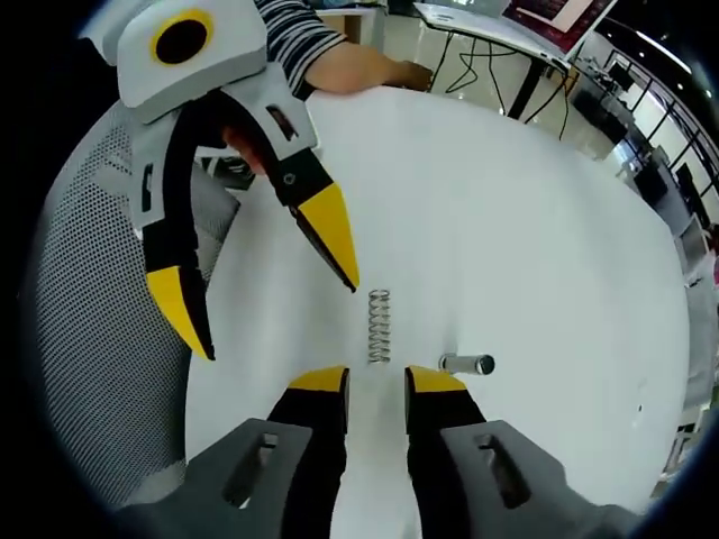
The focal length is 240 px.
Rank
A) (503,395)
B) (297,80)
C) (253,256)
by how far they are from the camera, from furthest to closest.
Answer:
(297,80), (253,256), (503,395)

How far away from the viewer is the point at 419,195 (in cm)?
21.8

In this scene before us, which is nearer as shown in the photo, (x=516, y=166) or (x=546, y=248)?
(x=546, y=248)

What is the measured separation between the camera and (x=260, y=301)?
6.83 inches

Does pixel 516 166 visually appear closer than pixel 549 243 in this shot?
No

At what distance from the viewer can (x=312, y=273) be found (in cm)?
18.4

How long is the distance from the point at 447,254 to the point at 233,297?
0.603 feet

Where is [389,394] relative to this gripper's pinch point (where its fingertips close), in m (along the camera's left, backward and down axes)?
(-0.011, -0.025, 0.028)

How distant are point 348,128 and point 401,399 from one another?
0.290 metres

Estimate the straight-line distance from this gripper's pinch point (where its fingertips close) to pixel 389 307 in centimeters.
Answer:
5.9

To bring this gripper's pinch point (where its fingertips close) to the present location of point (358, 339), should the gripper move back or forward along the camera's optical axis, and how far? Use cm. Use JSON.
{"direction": "forward", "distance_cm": 4.0}

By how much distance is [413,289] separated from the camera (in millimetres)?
182

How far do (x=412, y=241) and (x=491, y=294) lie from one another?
8.2 centimetres

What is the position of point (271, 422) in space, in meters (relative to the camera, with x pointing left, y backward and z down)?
(0.032, -0.061, 0.051)

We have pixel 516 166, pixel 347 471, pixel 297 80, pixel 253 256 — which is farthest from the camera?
pixel 297 80

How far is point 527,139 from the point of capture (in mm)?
283

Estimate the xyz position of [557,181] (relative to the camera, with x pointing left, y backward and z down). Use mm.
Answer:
(-277, -250, -125)

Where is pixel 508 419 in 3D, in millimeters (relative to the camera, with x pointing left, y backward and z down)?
(-114, -139, 124)

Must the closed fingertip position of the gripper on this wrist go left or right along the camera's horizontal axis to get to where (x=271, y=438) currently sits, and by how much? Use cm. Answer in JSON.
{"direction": "left", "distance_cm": 3.4}

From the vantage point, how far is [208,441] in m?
0.122

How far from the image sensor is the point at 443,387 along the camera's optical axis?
0.256 feet

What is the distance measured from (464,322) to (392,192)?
134 mm

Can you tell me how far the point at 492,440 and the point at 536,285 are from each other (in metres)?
0.192

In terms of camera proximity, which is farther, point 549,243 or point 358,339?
point 549,243

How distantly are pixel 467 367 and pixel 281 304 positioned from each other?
0.138m

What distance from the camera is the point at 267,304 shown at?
0.173 metres

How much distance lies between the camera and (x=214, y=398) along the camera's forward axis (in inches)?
5.50
